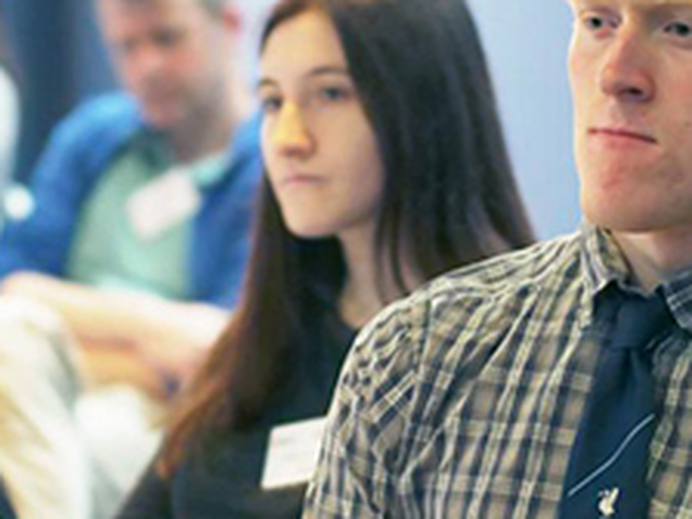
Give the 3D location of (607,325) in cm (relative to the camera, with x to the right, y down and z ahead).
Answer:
(20, 5, 173)

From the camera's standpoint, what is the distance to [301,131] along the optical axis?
2.76 meters

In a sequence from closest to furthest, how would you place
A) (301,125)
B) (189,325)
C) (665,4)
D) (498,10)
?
(665,4), (301,125), (189,325), (498,10)

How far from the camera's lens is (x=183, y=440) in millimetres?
2812

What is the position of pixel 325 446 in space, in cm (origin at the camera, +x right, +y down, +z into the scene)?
(-2, 16, 186)

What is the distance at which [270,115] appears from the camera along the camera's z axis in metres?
2.83

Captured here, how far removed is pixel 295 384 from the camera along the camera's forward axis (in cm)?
277

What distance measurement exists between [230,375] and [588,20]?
3.92 ft

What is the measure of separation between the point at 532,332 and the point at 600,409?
11 cm

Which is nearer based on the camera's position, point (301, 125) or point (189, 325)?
point (301, 125)

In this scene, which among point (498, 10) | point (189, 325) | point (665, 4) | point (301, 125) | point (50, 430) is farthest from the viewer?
point (498, 10)

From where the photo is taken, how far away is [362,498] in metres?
1.80

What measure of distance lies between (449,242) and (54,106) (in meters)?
6.36

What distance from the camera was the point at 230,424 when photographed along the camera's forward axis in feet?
9.09

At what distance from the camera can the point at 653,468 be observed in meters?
1.66

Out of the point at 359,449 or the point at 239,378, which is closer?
the point at 359,449

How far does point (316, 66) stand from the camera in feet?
9.15

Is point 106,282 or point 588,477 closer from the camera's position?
point 588,477

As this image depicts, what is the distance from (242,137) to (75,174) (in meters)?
0.69

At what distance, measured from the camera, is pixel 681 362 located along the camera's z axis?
1.69m

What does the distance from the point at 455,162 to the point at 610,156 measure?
1143 mm

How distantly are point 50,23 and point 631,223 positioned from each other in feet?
24.5

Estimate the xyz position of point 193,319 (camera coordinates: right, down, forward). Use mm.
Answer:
(-314, 124, 4599)
